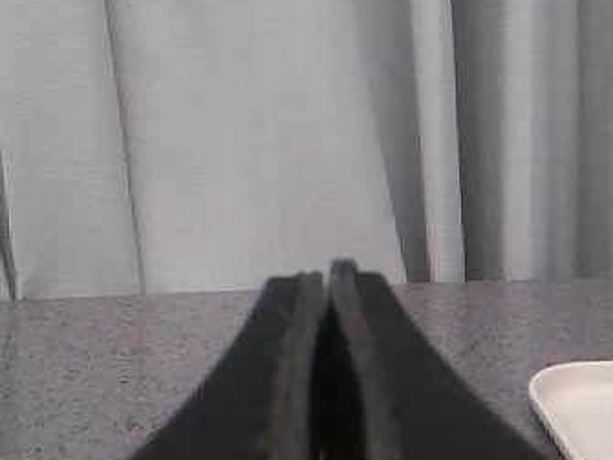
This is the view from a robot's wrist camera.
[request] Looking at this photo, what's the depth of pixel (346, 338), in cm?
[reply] 10.4
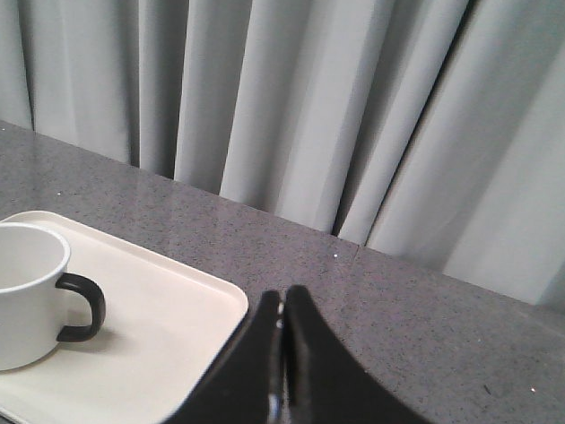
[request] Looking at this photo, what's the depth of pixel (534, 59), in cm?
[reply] 51.6
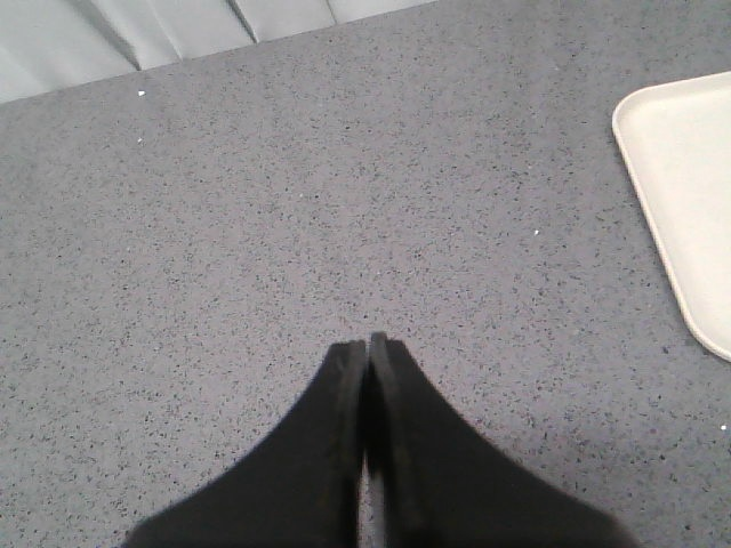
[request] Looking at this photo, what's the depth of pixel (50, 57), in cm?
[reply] 62.1
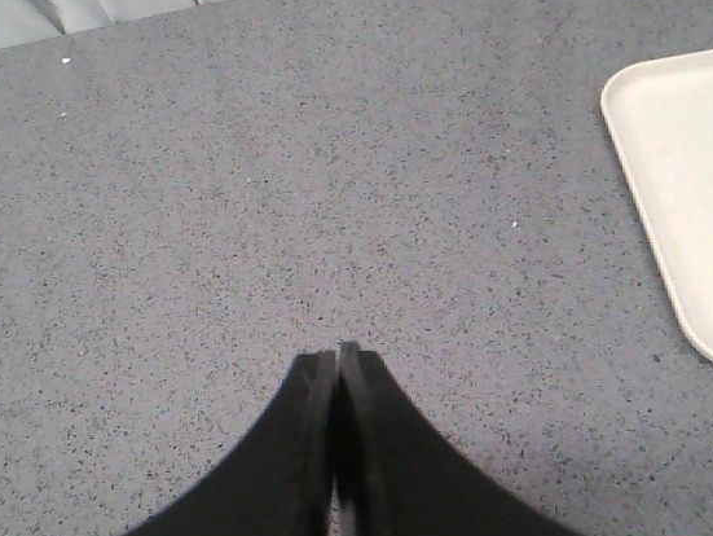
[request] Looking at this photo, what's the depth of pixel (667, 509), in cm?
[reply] 29.6
